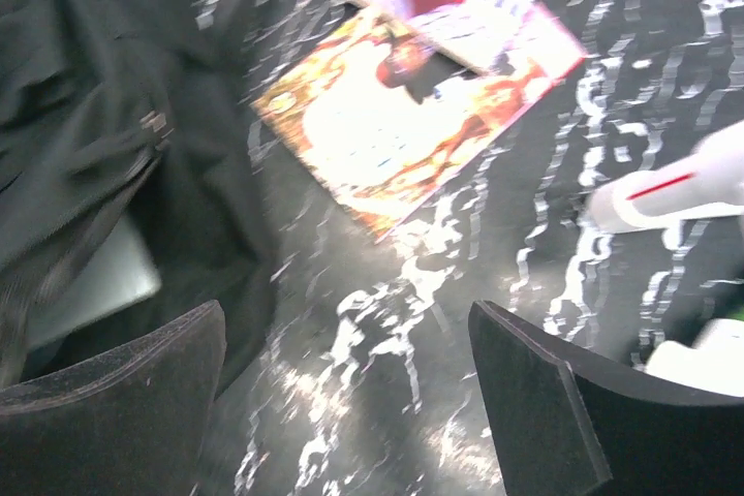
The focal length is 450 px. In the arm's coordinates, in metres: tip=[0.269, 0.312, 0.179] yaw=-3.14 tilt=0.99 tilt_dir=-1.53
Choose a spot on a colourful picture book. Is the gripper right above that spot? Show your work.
Colourful picture book: pixel (411, 114)
Spot straight below the gripper: (363, 306)
Gap right in the image ≈ 0.035 m
Gap up in the image ≈ 0.133 m
Image right, in the arm's axes = (cos(yaw), sin(yaw)) = (cos(-3.14), sin(-3.14)) = (-1.000, -0.002)
Image up, in the arm's axes = (-sin(yaw), cos(yaw)) = (0.002, -1.000)
Move = gap right · image right + gap up · image up = 0.035 · (-1.000, -0.002) + 0.133 · (0.002, -1.000) = (-0.035, -0.133) m
New position = tip + move = (0.269, 0.312) + (-0.035, -0.133) = (0.234, 0.179) m
Length of the move = √((-0.035)² + (-0.133)²) = 0.138 m
Lined up (within 0.02 m)? 0.138 ≥ 0.02, so no
